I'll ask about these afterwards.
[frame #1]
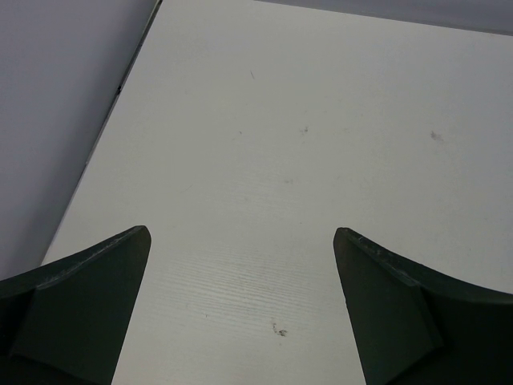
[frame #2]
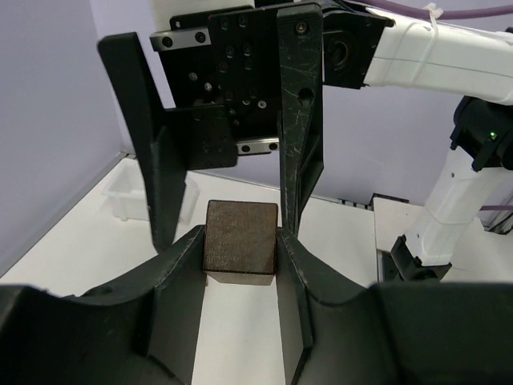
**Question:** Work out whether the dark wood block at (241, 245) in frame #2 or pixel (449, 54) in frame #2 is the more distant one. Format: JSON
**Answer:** {"estimate": "pixel (449, 54) in frame #2"}

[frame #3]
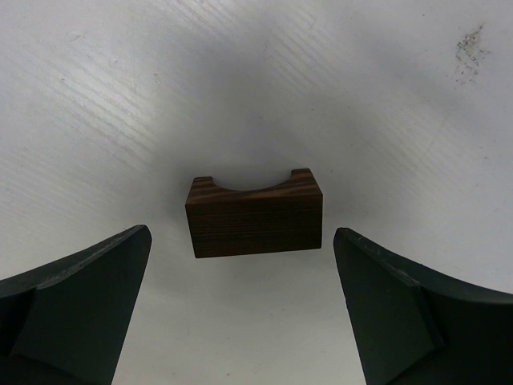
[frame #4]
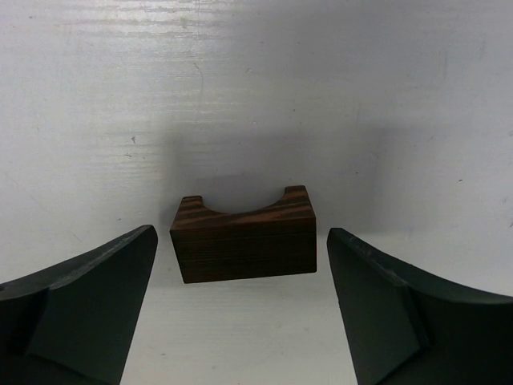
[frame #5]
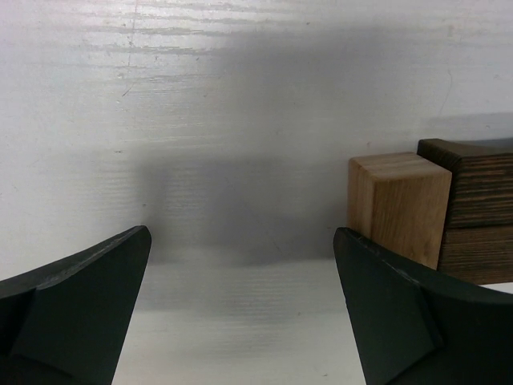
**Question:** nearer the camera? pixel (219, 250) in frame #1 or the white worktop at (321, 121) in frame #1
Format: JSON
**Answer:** {"estimate": "pixel (219, 250) in frame #1"}

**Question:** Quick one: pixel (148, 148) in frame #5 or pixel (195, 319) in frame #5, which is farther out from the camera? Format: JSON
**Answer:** {"estimate": "pixel (195, 319) in frame #5"}

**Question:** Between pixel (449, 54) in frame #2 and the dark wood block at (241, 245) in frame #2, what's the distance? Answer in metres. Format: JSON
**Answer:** {"estimate_m": 0.265}

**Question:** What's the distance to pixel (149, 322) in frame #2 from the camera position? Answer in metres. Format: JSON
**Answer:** {"estimate_m": 0.065}

